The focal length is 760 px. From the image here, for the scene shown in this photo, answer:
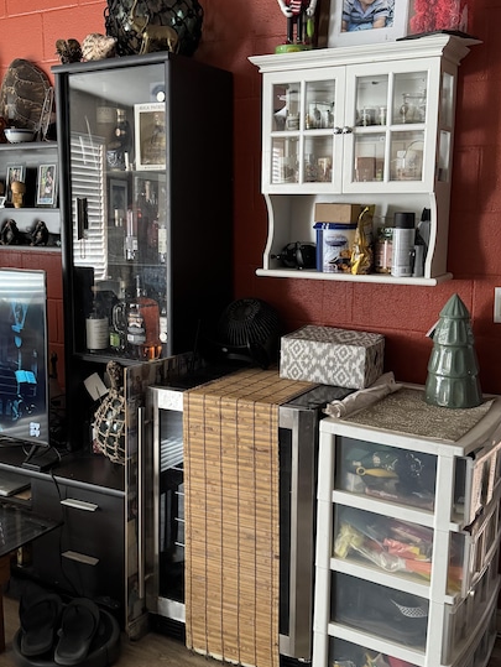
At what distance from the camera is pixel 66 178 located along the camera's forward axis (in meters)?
2.66

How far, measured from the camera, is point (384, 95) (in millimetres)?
2357

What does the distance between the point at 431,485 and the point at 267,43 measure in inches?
63.2

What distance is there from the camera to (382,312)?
256cm

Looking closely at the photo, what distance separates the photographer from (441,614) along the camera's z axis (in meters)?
1.94

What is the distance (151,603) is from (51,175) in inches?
66.4

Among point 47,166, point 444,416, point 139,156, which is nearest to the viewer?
point 444,416

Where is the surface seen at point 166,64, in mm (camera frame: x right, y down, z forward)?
(-270, -861, 2404)

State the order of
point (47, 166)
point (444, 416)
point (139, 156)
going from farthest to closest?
point (47, 166) > point (139, 156) > point (444, 416)

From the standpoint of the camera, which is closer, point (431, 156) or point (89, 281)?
point (431, 156)

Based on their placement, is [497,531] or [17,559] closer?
[497,531]

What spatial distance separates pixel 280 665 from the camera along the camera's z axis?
2.24 m

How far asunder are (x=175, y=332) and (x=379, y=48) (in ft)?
3.57

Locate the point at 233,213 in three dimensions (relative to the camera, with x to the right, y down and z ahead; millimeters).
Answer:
(-65, -443, 2778)

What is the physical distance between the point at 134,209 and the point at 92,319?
44cm

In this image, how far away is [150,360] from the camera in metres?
2.54

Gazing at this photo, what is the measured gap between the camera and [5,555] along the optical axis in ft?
7.35

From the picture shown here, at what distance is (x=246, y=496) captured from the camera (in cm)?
218

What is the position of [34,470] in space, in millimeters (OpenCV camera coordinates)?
(-743, 470, 2576)

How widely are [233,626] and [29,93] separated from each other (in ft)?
7.13

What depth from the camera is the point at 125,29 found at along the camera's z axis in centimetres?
253

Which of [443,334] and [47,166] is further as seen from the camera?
[47,166]

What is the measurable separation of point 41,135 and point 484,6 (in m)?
1.71
